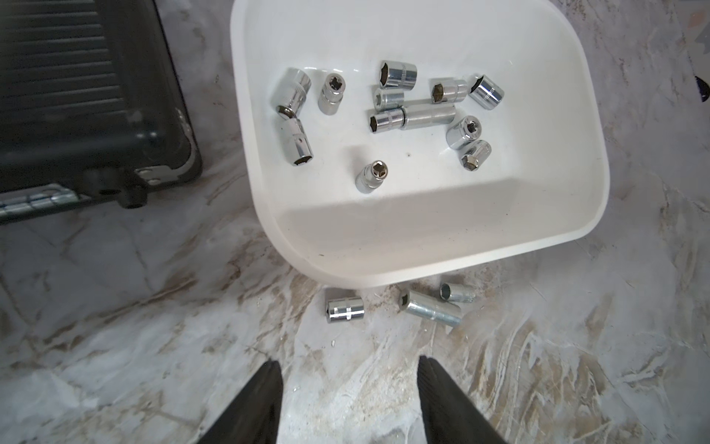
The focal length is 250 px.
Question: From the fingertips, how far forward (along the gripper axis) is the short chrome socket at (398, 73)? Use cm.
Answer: 16.0 centimetres

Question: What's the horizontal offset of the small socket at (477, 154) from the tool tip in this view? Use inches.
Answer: 4.1 inches right

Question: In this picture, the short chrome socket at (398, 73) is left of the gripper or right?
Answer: right

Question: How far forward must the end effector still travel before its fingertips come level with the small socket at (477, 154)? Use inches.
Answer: 5.9 inches

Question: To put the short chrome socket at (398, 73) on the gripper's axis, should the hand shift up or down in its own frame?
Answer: up

